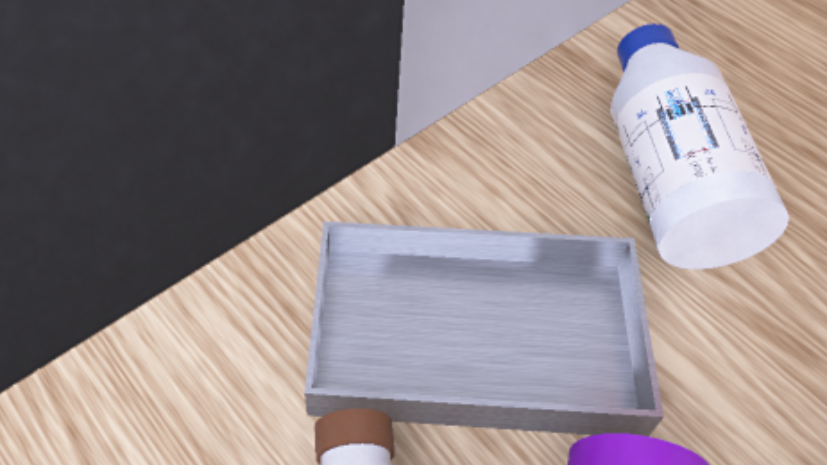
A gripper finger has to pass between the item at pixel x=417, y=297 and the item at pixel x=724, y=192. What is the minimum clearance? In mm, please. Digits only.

10

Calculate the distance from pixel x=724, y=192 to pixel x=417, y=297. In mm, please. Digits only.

141

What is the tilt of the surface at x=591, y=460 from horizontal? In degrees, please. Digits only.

54

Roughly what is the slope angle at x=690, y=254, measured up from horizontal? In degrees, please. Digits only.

90

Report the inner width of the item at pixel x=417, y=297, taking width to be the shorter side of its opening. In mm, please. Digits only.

82

